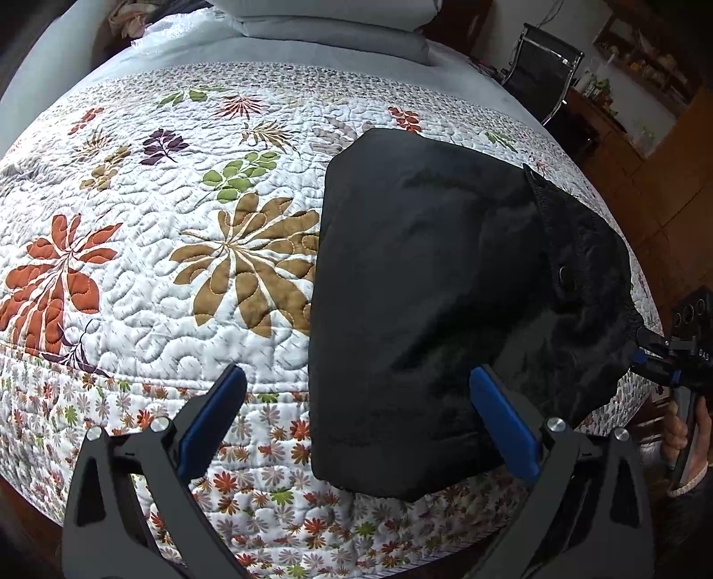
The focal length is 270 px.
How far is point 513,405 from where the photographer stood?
0.260 ft

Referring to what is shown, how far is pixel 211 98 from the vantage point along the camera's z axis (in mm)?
315

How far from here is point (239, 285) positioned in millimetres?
188

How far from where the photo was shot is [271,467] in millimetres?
142

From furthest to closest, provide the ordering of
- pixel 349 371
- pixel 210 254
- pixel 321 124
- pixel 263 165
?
pixel 321 124 → pixel 263 165 → pixel 210 254 → pixel 349 371

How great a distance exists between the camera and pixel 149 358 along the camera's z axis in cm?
14.3

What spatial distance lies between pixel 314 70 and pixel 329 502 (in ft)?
2.327

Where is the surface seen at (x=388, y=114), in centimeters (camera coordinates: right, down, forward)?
(5.4, -31.9, 41.2)

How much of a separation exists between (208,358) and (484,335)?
6.58 inches

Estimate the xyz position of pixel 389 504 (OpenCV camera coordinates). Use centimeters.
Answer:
(2.1, 14.7, 15.0)

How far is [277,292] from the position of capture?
0.638 ft

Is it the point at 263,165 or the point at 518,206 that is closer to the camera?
the point at 518,206

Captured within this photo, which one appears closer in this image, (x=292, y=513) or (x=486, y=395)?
(x=486, y=395)

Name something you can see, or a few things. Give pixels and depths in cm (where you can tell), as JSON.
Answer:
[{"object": "black chair", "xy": [543, 62]}, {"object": "quilt", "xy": [178, 267], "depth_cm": 18.0}]

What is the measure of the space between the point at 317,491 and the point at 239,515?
2.20 inches

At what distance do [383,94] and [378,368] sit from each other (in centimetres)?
56.6

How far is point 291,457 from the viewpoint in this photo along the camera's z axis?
0.486ft

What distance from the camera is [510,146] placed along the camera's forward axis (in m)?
0.486
